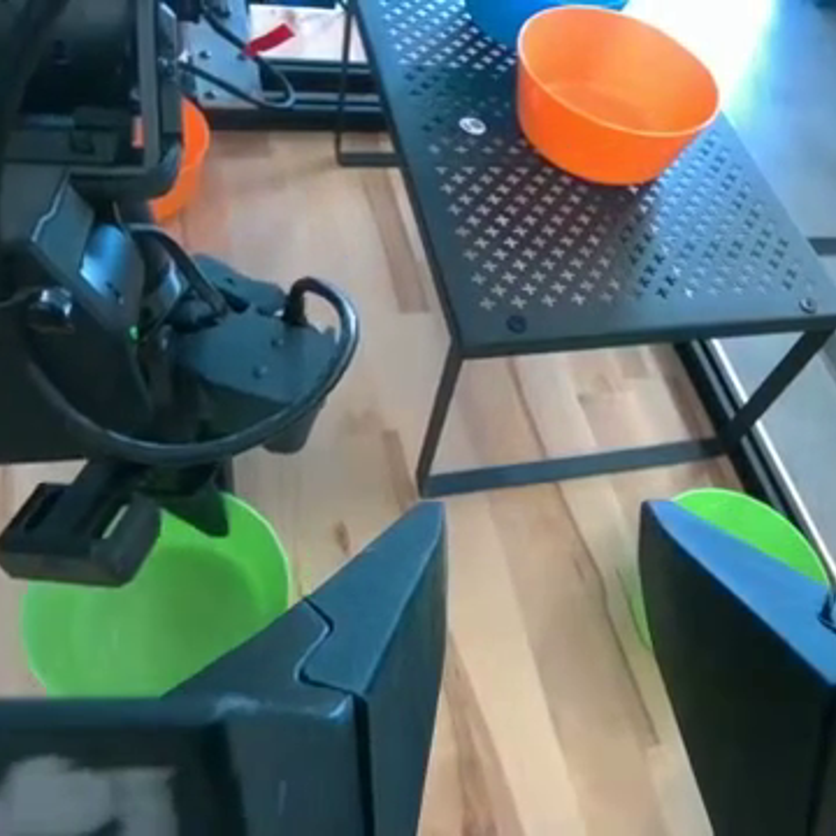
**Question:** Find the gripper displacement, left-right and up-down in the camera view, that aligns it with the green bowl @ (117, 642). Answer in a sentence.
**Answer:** Shift it 19.8cm to the left and 18.5cm down.

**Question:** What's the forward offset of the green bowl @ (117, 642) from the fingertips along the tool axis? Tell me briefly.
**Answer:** 21.7cm more.

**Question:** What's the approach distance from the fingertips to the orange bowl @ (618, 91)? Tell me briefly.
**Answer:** Around 41.0cm to go.

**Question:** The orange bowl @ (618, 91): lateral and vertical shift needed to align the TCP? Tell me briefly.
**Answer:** Just 6.9cm to the right and 7.8cm up.

